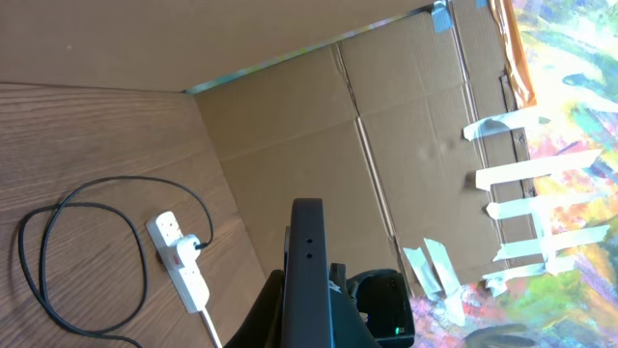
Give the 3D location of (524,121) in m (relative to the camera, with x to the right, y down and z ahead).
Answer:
(0.589, -0.146, 0.852)

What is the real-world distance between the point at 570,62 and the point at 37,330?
1.196 meters

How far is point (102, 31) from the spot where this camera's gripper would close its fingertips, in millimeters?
431

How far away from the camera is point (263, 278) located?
40.16 inches

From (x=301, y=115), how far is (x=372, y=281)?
68.1 cm

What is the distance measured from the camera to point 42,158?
429 mm

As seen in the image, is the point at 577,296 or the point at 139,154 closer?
the point at 139,154

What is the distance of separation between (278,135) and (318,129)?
11.9 cm

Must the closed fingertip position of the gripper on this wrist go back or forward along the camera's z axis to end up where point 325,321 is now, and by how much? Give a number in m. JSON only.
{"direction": "back", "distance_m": 0.030}

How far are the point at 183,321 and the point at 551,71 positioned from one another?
106.8 cm

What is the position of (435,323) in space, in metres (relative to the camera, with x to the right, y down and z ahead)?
(0.404, 0.480, 1.005)

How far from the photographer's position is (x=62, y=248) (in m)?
0.418

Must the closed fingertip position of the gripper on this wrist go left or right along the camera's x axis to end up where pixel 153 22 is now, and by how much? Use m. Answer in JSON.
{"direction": "left", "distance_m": 0.201}

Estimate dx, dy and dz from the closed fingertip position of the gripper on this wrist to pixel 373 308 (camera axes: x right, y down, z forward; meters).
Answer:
(0.056, 0.083, 0.178)

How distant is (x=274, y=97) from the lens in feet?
2.967

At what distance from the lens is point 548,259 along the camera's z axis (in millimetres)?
926

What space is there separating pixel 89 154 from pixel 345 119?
614 mm

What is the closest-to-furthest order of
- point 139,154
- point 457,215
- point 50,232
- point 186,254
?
1. point 50,232
2. point 186,254
3. point 139,154
4. point 457,215

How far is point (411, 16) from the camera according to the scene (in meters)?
0.828

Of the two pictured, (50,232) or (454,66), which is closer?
(50,232)

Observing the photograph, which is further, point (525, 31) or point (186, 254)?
point (525, 31)

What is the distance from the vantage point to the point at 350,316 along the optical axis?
0.065 metres

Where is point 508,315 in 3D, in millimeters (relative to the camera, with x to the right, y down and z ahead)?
(626, 444, 979)

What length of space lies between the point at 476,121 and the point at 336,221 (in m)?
0.490

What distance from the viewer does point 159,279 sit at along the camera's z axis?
1.889 feet

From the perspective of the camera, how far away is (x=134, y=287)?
1.691 ft

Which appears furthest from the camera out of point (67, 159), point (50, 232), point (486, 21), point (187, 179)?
point (486, 21)
